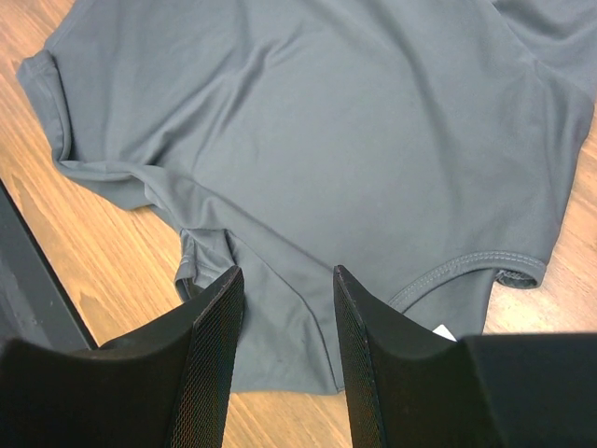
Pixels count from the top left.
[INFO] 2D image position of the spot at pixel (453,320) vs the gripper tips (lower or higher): lower
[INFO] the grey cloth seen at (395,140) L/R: right
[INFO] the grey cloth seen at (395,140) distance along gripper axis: 0.155 m
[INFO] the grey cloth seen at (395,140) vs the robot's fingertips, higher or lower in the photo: higher
